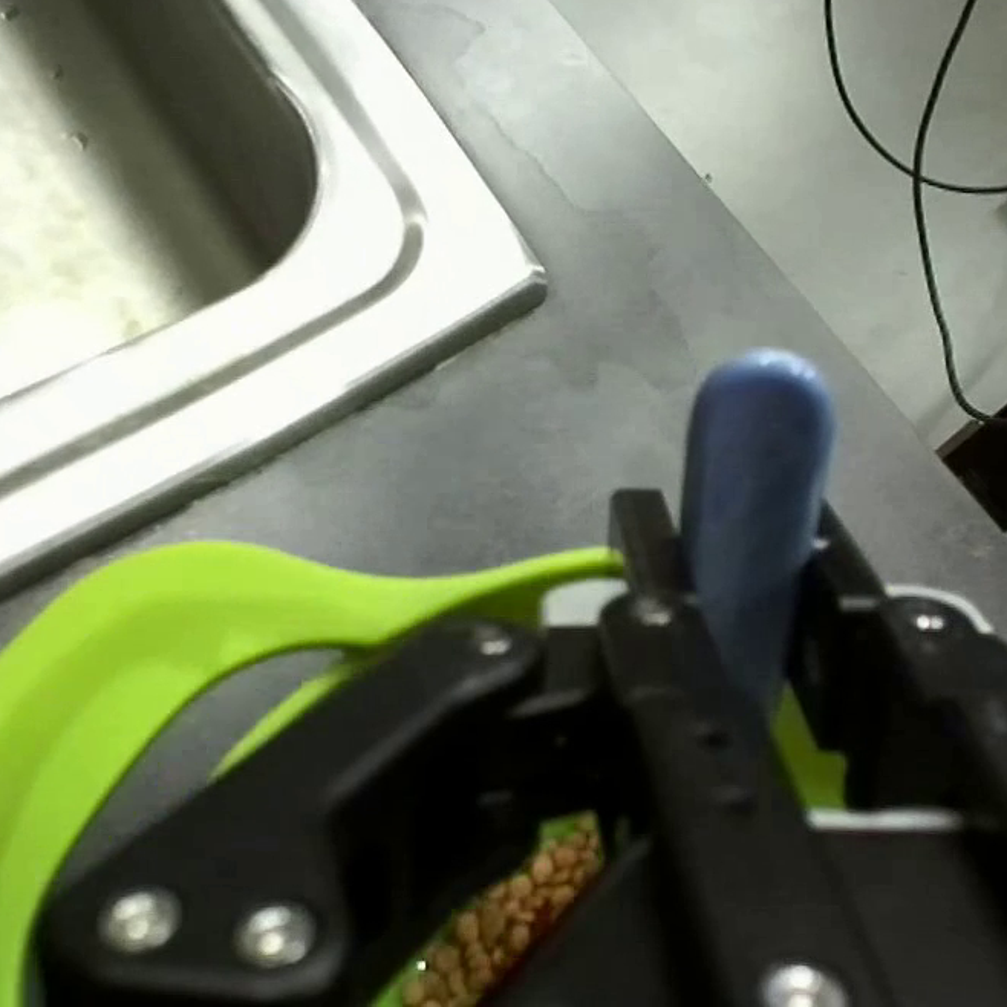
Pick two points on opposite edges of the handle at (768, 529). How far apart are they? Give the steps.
Actual size ≈ 1.8 cm
Edges: (681, 515), (817, 538)
Size in pixels = √((817 - 681)² + (538 - 515)²) = 138 px
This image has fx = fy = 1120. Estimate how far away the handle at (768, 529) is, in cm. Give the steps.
Depth = focal length × actual size / size in pixels = 1120 × 1.8 / 138 = 14.6 cm
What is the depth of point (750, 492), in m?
0.148
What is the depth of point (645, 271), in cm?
32.0
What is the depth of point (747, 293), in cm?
32.2
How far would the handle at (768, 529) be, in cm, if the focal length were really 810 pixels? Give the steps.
Depth = focal length × actual size / size in pixels = 810 × 1.8 / 138 = 10.6 cm
